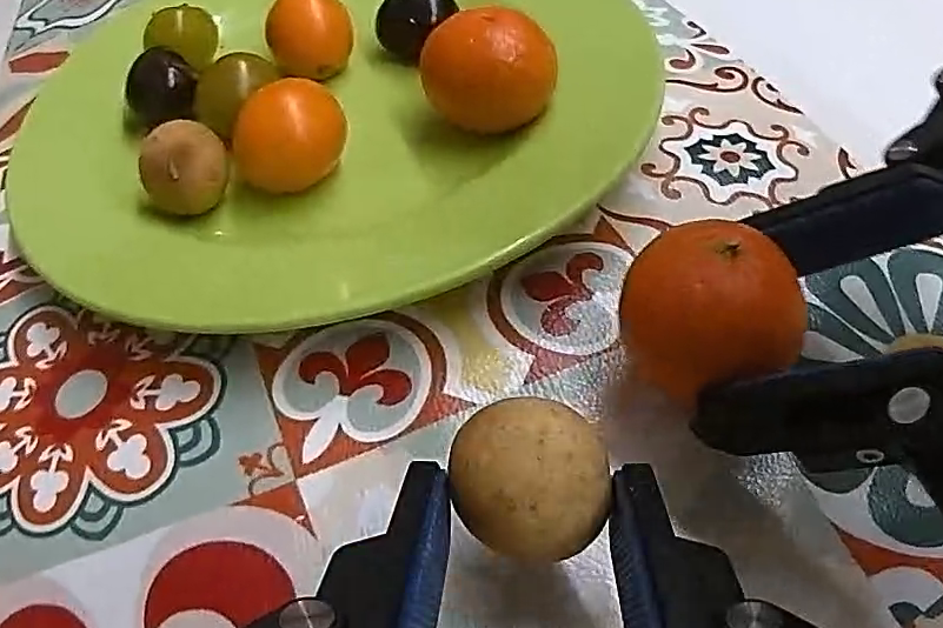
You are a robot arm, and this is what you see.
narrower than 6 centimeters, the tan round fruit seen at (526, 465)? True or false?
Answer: True
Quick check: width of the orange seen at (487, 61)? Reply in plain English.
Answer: The orange seen at (487, 61) has a width of 3.9 centimeters.
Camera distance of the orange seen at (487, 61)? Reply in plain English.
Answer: The camera is separated from the orange seen at (487, 61) by 19.3 centimeters.
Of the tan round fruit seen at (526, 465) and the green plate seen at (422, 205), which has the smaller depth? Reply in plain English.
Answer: From the camera's viewpoint, the closer of the tan round fruit seen at (526, 465) and the green plate seen at (422, 205) is the tan round fruit.
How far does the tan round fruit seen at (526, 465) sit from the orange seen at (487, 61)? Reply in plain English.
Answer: The orange seen at (487, 61) and the tan round fruit seen at (526, 465) sit about 12.4 centimeters from each other.
